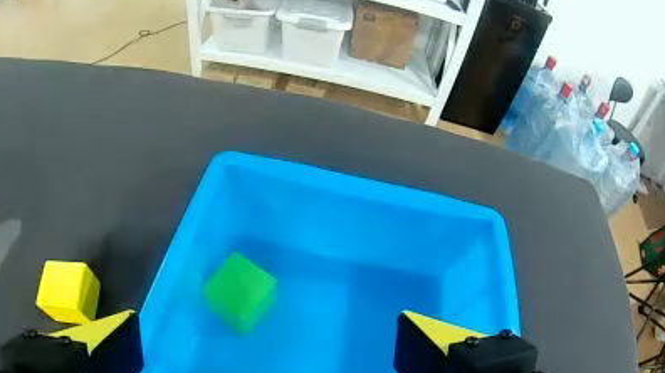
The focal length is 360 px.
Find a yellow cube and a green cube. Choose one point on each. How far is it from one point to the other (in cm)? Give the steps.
Yellow cube: pixel (66, 296), depth ~ 17.1 cm
Green cube: pixel (239, 293), depth ~ 18.1 cm
Gap across the image ~ 10.2 cm
Depth gap = 18.1 - 17.1 = 1.0 cm
Distance = sqrt(gap across the image**2 + depth gap**2) = sqrt(10.2**2 + 1.0**2) = 10.2 cm
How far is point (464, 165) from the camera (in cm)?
30.6
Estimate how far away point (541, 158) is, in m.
1.108
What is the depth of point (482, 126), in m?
1.449
